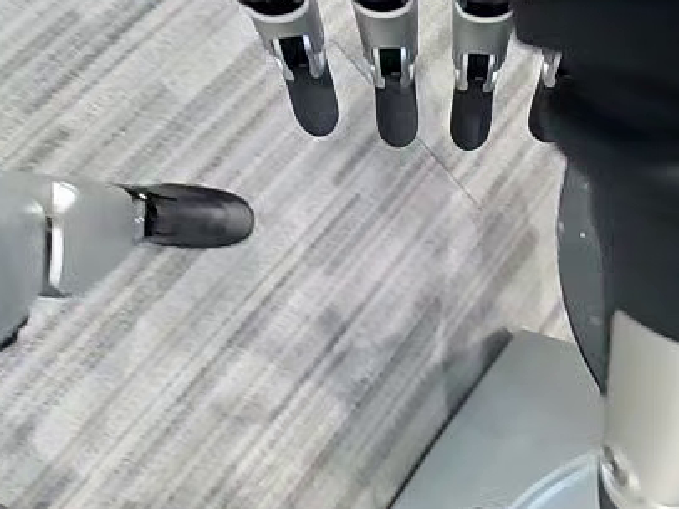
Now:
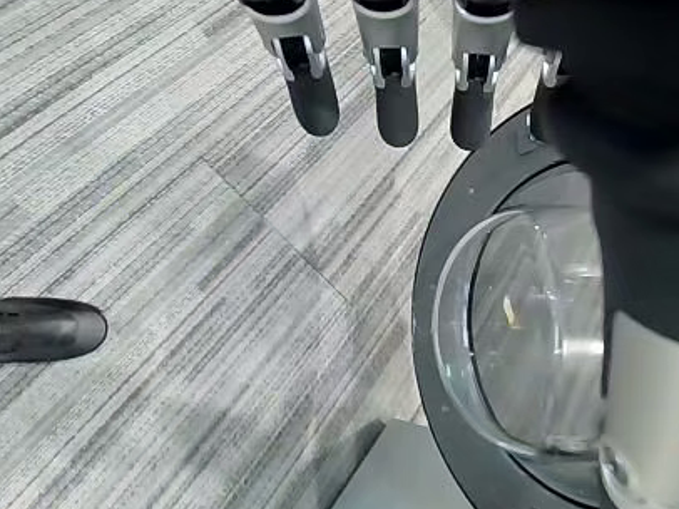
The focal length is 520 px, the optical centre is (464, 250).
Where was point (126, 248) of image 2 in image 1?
[267, 138]
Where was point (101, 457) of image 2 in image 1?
[253, 339]
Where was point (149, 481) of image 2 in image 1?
[296, 365]
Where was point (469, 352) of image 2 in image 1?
hidden
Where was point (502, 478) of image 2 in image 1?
hidden
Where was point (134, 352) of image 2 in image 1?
[278, 243]
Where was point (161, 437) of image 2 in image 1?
[305, 326]
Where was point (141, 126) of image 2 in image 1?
hidden
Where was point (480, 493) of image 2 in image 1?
hidden
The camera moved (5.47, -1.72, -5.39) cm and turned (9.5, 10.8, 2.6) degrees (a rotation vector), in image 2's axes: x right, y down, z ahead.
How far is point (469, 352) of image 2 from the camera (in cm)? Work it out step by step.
Same point in image 1: hidden, so can't triangulate
Estimated depth ≈ 55.3 cm
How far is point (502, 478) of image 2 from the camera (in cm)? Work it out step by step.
Same point in image 1: hidden, so can't triangulate
Estimated depth ≈ 52.0 cm
